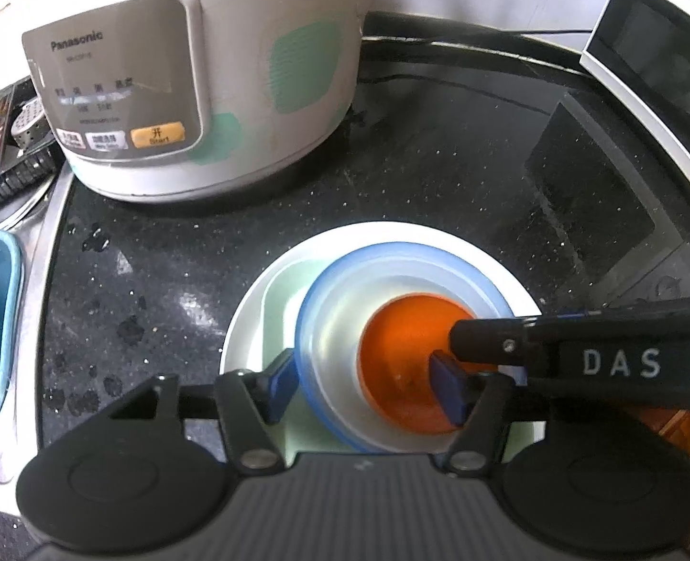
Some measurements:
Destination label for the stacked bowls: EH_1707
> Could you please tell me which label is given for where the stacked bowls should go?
EH_1707
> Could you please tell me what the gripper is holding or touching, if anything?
It seems to be at the nested bowls, though contact is unclear.
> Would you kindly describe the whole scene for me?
A glossy black speckled counter holds a stack of dishes, with an orange bowl inside a translucent blue-rimmed one, above a pale green dish and a white plate. A light-coloured Panasonic appliance with green patches stands behind them, and a metal edge with part of a blue container is at the left. The black gripper reaches in from the bottom, and a black part marked DAS comes in from the right.
> 50 centimeters: is the black speckled counter located at (454, 164) farther than that from the camera? Answer yes or no.
No.
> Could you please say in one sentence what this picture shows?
A black gripper is positioned over a stack of nested dishes on a dark speckled counter, with a Panasonic appliance behind them.
